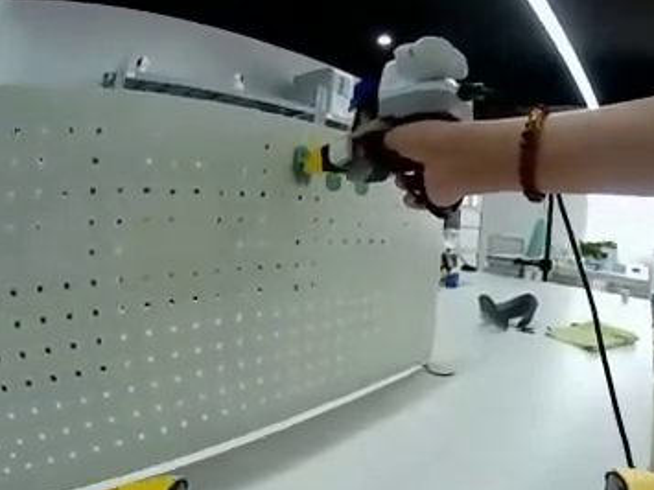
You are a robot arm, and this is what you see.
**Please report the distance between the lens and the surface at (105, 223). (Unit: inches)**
Its depth is about 11.9 inches.

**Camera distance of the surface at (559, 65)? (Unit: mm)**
Around 3410 millimeters.

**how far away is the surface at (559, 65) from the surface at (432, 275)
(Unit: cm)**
Around 413.5 centimeters.

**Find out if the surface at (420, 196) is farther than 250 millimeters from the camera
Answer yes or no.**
yes

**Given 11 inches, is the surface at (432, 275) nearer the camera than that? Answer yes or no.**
no

